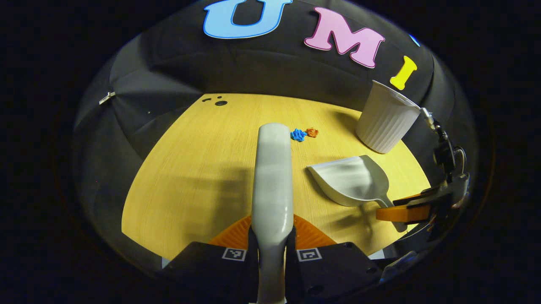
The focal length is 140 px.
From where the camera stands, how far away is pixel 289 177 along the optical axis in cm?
12.8

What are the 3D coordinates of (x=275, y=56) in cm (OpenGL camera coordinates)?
(2.4, 47.5, -43.1)

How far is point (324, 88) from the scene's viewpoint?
0.555 meters

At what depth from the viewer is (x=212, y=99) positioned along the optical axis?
1.812ft

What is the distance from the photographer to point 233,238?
0.088 m

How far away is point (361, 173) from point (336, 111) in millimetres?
414

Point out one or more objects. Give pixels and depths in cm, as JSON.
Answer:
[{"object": "small grey plastic broom", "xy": [272, 185], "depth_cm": 12.0}, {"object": "pale wooden counter", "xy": [190, 169], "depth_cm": 28.9}]

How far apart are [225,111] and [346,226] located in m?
0.557

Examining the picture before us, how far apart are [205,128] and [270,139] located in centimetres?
34.1

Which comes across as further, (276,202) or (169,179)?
(169,179)

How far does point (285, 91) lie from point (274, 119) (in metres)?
0.255

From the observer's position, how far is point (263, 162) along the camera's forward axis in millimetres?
133

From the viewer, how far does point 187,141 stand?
356 millimetres

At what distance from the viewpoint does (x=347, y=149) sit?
383mm

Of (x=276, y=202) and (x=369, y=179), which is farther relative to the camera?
(x=369, y=179)

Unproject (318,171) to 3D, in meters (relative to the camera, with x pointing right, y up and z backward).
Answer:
(0.113, -0.044, -0.299)

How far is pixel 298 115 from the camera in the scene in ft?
1.620

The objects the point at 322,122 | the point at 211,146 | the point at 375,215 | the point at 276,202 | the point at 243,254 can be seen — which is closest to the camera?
the point at 243,254
